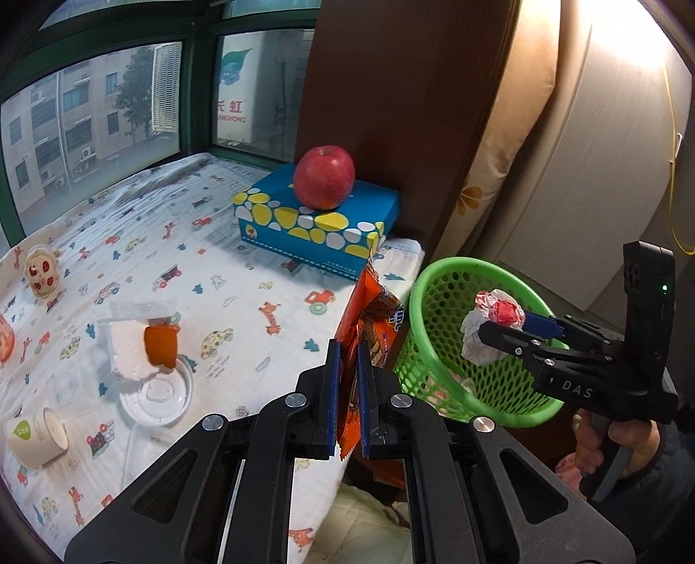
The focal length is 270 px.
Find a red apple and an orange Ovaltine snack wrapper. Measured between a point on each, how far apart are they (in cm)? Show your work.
Red apple: at (324, 176), depth ≈ 31.4 cm
Orange Ovaltine snack wrapper: at (374, 304), depth ≈ 12.4 cm
Gap across the image ≈ 14.7 cm
Depth gap = 31.4 − 12.4 = 19.0 cm
Distance = √(gap across the image² + depth gap²) = √(14.7² + 19.0²) = 24.0 cm
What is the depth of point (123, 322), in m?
0.20
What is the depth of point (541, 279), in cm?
61.8
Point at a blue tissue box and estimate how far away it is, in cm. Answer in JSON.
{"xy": [313, 221], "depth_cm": 33.8}
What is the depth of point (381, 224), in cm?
35.1
